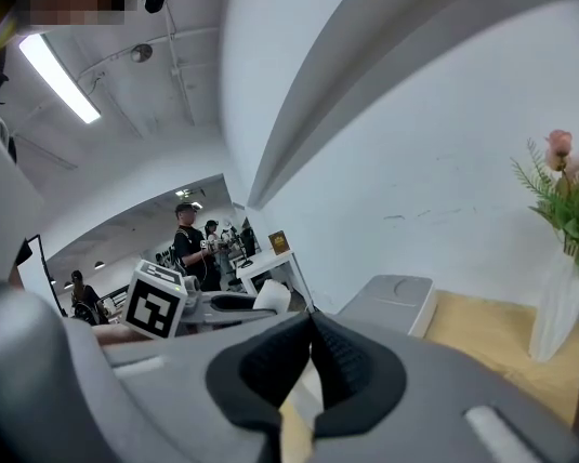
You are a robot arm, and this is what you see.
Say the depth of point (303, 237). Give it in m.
Maybe 1.317 meters.
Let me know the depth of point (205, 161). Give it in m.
Maybe 2.590 meters.
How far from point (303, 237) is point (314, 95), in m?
That's roughly 0.986 meters.
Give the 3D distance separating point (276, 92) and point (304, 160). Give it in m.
Roughly 0.396 meters.
